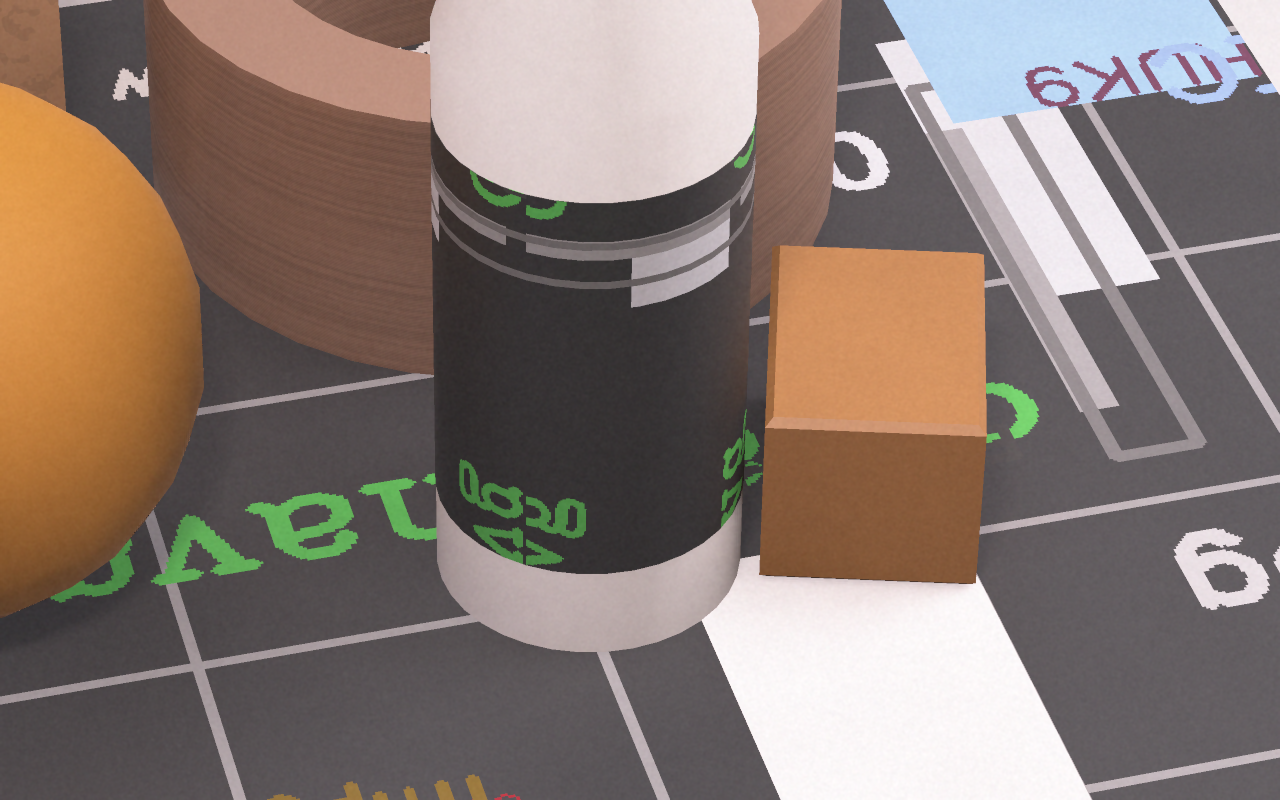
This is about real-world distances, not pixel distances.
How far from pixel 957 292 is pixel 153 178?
0.144 meters

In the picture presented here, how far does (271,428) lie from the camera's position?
0.763 metres

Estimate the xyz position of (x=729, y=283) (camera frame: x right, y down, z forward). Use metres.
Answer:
(0.012, -0.016, 0.695)

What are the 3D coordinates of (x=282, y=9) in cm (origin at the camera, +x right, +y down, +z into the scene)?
(-5.5, -6.0, 76.6)

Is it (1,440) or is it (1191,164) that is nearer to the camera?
(1,440)

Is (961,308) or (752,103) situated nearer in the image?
(752,103)

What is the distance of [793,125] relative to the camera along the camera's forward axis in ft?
2.545

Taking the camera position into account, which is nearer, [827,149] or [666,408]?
[666,408]

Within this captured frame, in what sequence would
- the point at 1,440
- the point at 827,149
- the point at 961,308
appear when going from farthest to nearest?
the point at 827,149
the point at 961,308
the point at 1,440

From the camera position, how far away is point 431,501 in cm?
75.0

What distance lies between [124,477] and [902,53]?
199mm

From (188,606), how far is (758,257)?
113 millimetres

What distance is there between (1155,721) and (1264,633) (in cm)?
2.6

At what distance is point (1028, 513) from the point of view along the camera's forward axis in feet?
2.460

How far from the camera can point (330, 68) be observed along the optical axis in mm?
754

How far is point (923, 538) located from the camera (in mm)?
730

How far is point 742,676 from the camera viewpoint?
28.36 inches

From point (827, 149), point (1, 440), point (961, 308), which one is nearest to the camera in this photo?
point (1, 440)

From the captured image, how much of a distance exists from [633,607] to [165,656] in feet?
0.223

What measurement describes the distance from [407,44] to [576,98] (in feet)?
0.600

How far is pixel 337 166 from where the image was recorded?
0.754m

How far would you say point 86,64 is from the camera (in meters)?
0.838

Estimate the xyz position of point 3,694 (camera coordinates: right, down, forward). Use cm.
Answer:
(-9.1, 4.2, 71.5)
